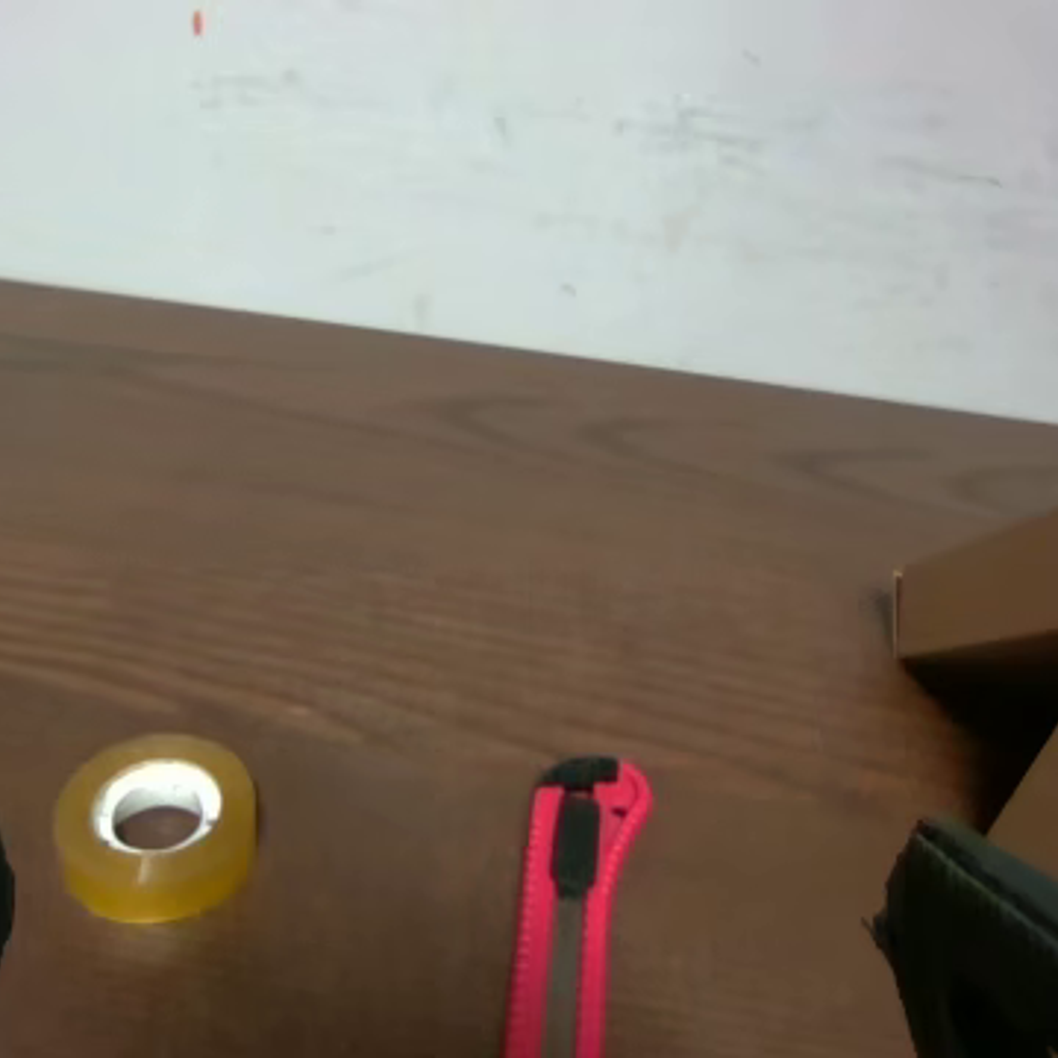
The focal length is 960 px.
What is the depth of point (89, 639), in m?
0.36
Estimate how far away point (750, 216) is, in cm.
54.6
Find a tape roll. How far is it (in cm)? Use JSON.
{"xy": [183, 774], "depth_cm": 28.8}
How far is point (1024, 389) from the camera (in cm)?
58.0
